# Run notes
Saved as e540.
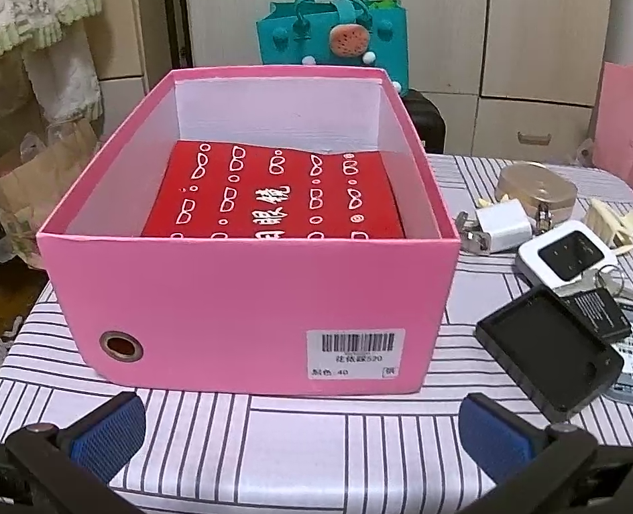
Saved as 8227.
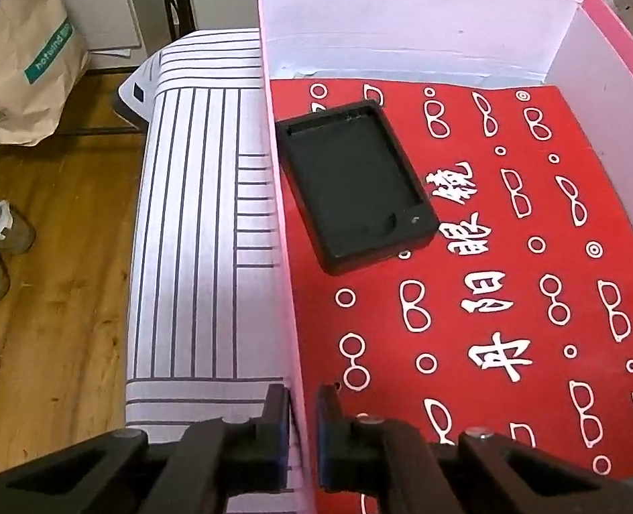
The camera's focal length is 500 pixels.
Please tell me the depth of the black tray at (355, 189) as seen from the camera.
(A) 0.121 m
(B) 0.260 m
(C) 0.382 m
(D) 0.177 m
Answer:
(B)
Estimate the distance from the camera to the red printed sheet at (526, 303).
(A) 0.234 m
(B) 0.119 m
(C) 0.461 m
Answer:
(A)
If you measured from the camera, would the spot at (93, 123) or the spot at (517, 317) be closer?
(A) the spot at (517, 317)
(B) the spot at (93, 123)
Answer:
(A)
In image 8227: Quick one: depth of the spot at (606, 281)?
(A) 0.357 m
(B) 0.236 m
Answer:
(B)
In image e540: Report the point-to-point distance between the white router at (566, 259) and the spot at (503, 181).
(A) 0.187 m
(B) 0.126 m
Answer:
(B)
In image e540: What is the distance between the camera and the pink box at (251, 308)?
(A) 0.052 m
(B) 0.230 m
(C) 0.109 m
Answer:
(B)
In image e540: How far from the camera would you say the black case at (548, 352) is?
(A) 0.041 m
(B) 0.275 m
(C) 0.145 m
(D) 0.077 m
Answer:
(B)
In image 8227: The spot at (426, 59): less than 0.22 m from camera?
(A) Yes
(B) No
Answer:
(B)
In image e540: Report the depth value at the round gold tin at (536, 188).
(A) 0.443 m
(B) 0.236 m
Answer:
(A)
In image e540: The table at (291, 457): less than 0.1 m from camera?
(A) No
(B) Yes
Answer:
(A)
